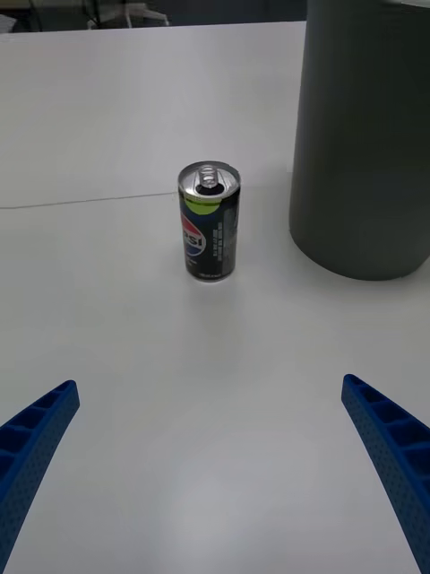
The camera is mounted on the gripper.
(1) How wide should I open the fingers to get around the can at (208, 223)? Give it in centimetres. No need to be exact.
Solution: 5 cm
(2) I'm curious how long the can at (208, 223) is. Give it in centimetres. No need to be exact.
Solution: 11 cm
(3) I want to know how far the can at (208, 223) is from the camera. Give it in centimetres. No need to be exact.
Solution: 30 cm
